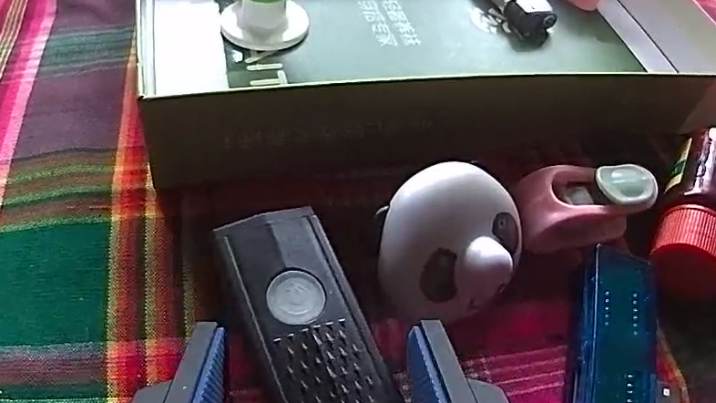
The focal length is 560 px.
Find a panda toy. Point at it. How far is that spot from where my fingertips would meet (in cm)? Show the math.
Where the fingertips would meet: at (312, 338), depth ≈ 13.1 cm
Panda toy: at (448, 243), depth ≈ 13.3 cm
Forward = object depth − fingertip depth = 13.3 − 13.1 = 0.2 cm
Right of the fingertips ≈ 3.3 cm
Down from the fingertips ≈ -2.2 cm
Distance = √(forward² + right² + down²) = √(0.2² + 3.3² + (-2.2)²) = 4.0 cm
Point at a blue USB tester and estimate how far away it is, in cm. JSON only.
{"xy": [612, 348], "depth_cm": 12.9}
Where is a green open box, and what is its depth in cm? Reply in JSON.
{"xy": [407, 116], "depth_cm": 15.7}
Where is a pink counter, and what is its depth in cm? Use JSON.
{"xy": [580, 202], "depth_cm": 15.3}
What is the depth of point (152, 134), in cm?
14.2
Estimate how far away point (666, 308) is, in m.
0.152
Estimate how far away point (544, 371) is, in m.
0.138
